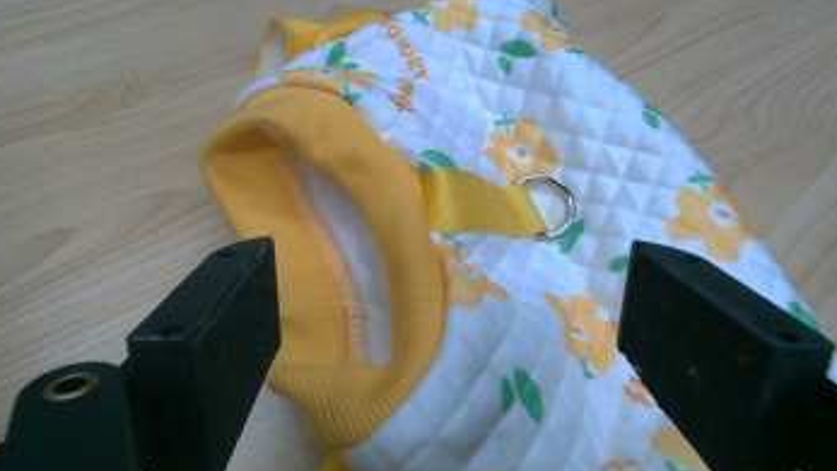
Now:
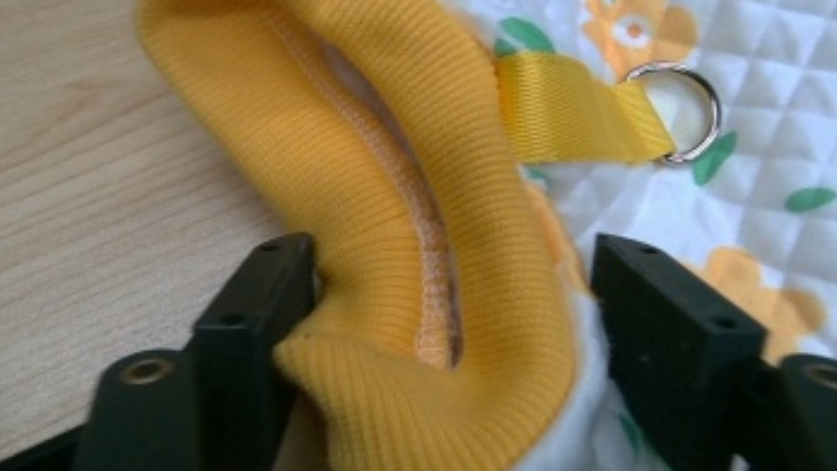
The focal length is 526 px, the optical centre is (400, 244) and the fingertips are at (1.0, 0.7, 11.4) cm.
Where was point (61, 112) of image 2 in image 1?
[146, 213]
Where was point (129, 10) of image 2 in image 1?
[191, 145]
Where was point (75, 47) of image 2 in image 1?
[154, 169]
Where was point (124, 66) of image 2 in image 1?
[187, 181]
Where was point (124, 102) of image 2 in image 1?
[188, 206]
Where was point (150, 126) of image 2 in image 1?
[205, 221]
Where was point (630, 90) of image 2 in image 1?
[518, 190]
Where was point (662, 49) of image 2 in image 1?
[539, 165]
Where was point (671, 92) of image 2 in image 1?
[545, 193]
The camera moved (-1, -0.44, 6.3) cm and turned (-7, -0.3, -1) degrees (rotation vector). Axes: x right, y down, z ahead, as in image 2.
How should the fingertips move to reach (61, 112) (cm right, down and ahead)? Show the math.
In image 1: (146, 213)
Lens distortion: small
Without the rotation = (146, 213) rotated by (7, 0.3, 1) degrees = (147, 143)
Parallax in x = 147 − 61 = 86 px
Pixels from centre = 147 − 400 = -253 px
Depth = (focal length × move right − pixels from centre × move ahead) ÷ parallax = (526 × (-1) − (-253) × 6.3) ÷ 86 = (-526 − (-1593.9)) ÷ 86 = 1067.9 ÷ 86 = 12.4 cm
Right of the camera = (x − centre x) × depth ÷ focal length = (61 − 400) × 12.4 ÷ 526 = -8.0 cm
Down from the camera = (y − centre y) × depth ÷ focal length = (112 − 244) × 12.4 ÷ 526 = -3.1 cm
Offset = (right, down, depth) − fingertips = (-8.0, -3.1, 12.4) − (1.0, 0.7, 11.4) = (-9.0, -3.8, 1.0) cm
If I closed now, would that point be between the fingertips? no
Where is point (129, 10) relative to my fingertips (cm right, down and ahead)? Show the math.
In image 1: (191, 145)
Lens distortion: small
Without the rotation = (191, 145) rotated by (7, 0.3, 1) degrees = (190, 73)
Parallax in y = 73 − 10 = 63 px
Pixels from centre = 73 − 244 = -171 px
Depth = (focal length × move down − pixels from centre × move ahead) ÷ parallax = (526 × (-0.44) − (-171) × 6.3) ÷ 63 = (-231.44 − (-1077.3)) ÷ 63 = 845.86 ÷ 63 = 13.4 cm
Right of the camera ≈ -7.0 cm
Down from the camera ≈ -6.1 cm
Offset = (right, down, depth) − fingertips = (-7.0, -6.1, 13.4) − (1.0, 0.7, 11.4) = (-8.0, -6.8, 2.0) cm
If I closed now, would that point be between the fingertips? no
